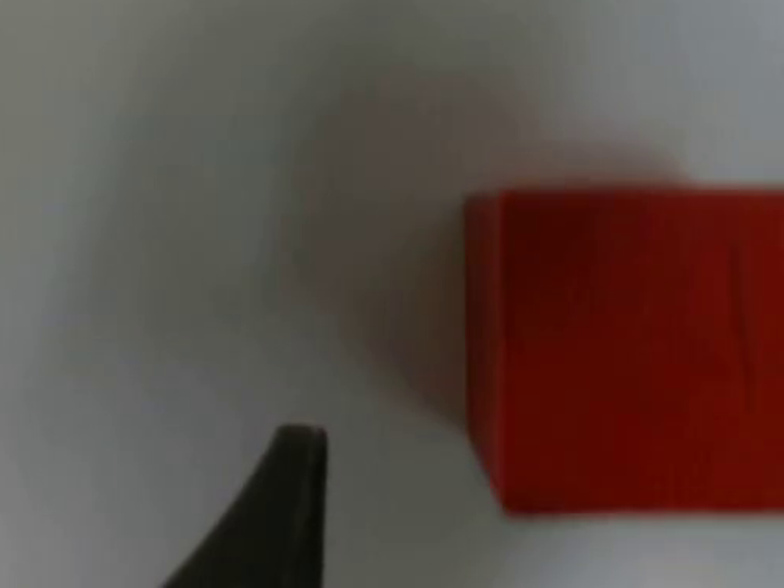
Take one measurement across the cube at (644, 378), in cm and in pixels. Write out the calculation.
True size ≈ 5.0 cm
Edges: (643, 187), (646, 512)
Apparent size = √((646 − 643)² + (512 − 187)²) = 325 px
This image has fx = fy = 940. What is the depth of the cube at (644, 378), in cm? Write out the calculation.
Depth = focal length × true size ÷ apparent size = 940 × 5.0 ÷ 325 = 14.5 cm
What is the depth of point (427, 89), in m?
0.196
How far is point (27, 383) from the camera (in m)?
0.196
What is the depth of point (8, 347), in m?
0.196
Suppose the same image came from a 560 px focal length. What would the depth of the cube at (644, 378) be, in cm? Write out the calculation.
Depth = focal length × true size ÷ apparent size = 560 × 5.0 ÷ 325 = 8.6 cm
